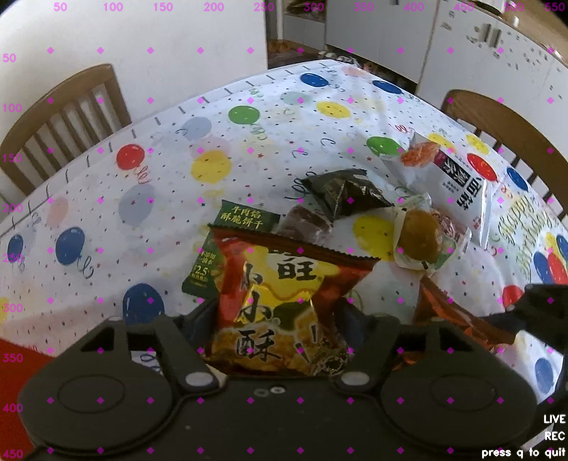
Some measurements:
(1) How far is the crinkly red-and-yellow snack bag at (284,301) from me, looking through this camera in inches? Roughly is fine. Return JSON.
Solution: {"result_in": 5}
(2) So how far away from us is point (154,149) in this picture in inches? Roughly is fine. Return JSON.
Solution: {"result_in": 11}
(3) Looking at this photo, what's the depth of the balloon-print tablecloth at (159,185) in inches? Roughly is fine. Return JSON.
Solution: {"result_in": 10}
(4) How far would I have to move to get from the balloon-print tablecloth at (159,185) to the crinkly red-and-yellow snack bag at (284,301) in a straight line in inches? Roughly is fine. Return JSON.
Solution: {"result_in": 8}
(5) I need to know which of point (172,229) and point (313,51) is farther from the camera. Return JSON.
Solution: {"result": "point (313,51)"}
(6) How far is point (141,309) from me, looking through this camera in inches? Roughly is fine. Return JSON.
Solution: {"result_in": 7}
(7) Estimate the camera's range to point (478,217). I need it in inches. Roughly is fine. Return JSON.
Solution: {"result_in": 8}
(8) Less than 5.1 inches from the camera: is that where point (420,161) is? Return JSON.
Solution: {"result": false}
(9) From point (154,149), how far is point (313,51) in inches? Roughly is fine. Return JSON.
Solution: {"result_in": 101}
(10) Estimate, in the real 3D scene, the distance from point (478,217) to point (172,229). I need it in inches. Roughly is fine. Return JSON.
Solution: {"result_in": 11}
